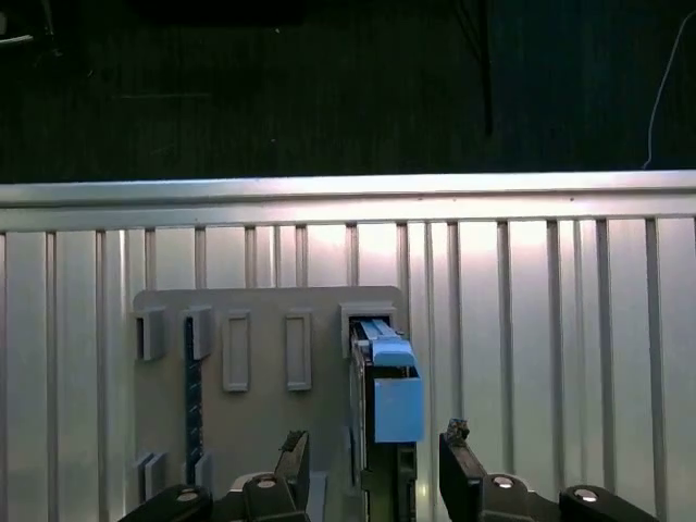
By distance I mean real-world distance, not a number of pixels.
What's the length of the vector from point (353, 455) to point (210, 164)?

39.2 in

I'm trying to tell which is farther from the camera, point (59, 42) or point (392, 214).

Point (59, 42)

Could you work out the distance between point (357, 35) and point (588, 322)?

41.8 in

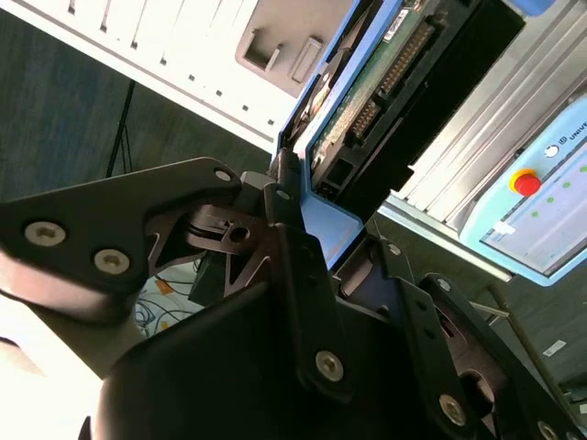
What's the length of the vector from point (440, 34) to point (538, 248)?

22.8 in

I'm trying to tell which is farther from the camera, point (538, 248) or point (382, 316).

Point (538, 248)

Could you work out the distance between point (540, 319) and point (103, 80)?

88.0 in

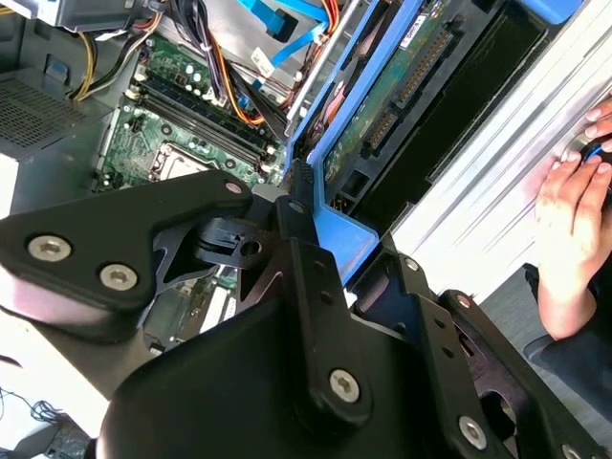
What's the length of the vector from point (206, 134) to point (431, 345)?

14.1 in

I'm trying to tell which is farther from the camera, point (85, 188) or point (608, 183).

Point (85, 188)

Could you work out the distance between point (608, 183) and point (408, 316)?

15.3 in

